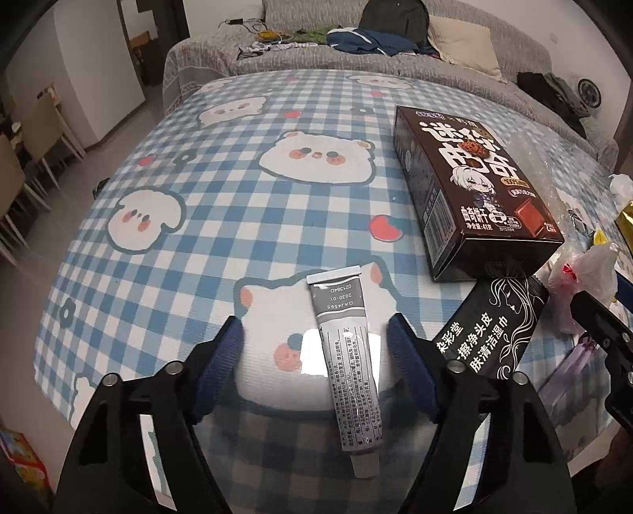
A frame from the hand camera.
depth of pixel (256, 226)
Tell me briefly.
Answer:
The depth is 162 millimetres.
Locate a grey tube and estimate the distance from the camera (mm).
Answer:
(346, 363), 103 millimetres
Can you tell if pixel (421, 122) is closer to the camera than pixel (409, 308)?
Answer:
no
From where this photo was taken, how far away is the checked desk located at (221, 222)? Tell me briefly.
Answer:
166 millimetres, roughly.
